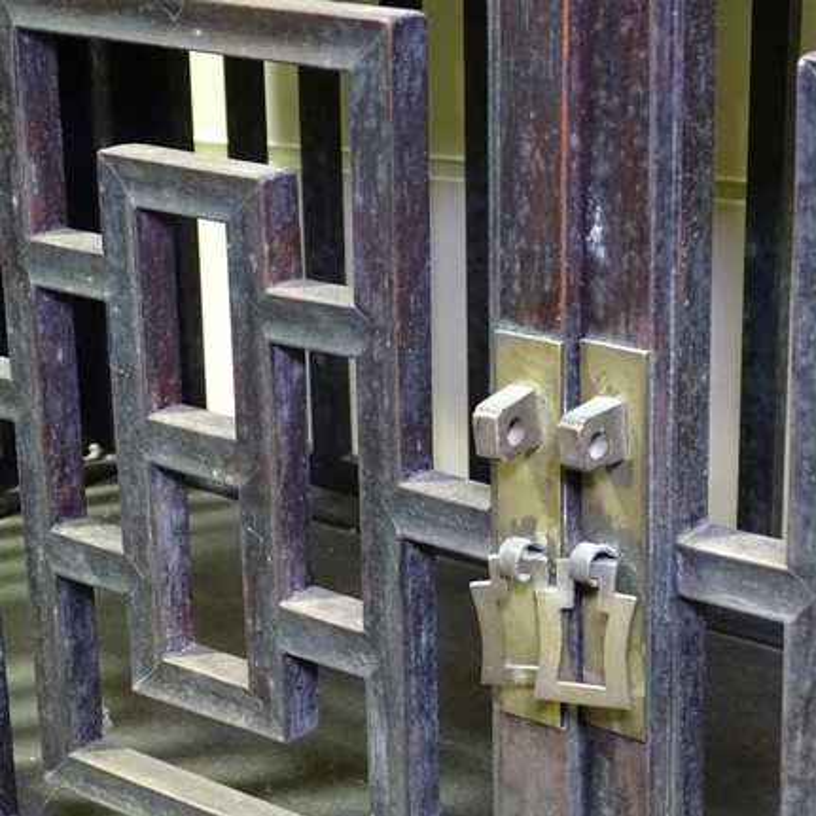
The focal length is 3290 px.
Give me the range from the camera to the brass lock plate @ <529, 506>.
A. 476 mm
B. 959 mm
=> B.
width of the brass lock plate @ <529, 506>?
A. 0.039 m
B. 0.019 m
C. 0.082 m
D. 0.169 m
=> B.
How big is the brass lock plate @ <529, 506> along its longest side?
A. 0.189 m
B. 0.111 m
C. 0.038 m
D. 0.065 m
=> B.
